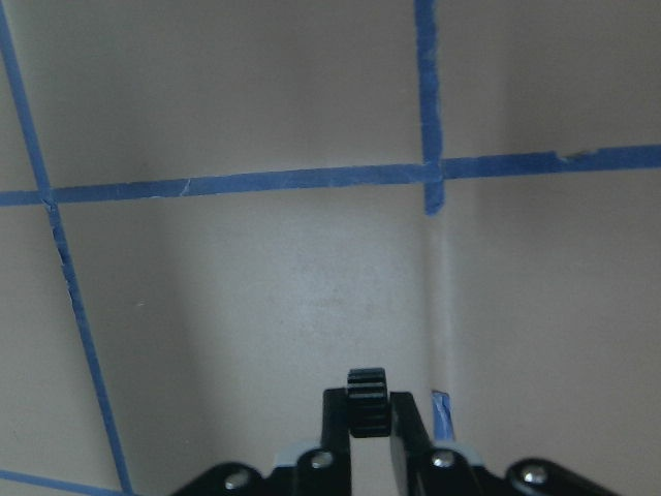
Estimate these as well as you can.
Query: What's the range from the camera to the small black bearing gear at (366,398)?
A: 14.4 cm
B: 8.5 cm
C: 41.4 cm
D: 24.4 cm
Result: A
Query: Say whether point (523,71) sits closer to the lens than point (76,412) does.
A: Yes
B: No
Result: A
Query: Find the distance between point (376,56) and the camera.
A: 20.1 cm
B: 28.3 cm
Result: A
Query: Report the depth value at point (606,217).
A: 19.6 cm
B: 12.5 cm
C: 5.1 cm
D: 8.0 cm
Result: A
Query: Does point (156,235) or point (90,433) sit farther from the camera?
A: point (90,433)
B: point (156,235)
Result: A
